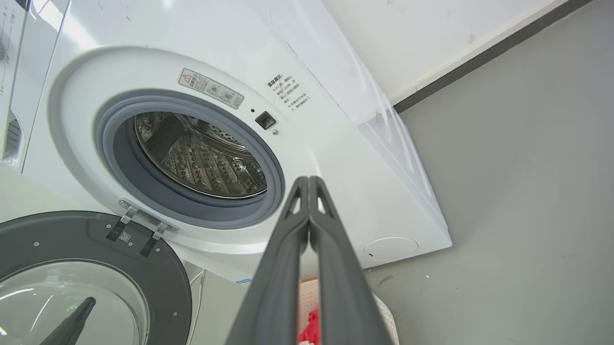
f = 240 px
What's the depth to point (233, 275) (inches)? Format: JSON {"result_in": 27.3}
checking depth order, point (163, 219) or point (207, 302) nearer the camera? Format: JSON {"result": "point (163, 219)"}
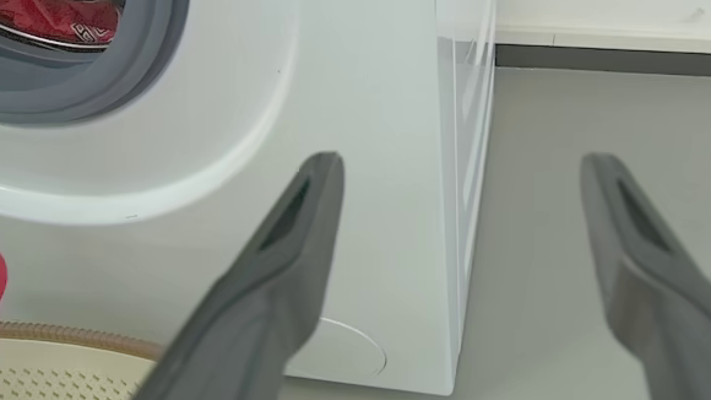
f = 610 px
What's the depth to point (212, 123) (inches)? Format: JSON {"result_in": 16.1}
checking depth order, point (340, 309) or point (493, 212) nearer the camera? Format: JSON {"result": "point (340, 309)"}
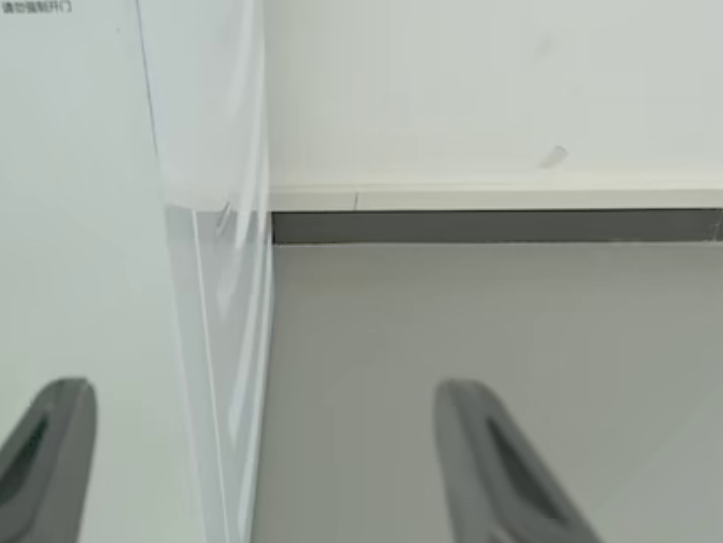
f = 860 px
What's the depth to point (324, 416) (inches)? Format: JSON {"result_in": 31.4}
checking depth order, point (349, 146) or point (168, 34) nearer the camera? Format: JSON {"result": "point (168, 34)"}
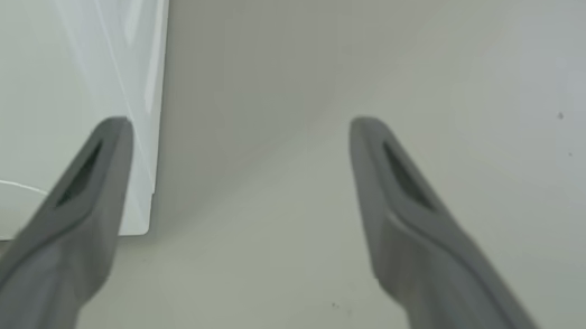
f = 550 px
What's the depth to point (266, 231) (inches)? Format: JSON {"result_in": 21.4}
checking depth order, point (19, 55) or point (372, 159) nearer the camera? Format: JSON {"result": "point (372, 159)"}
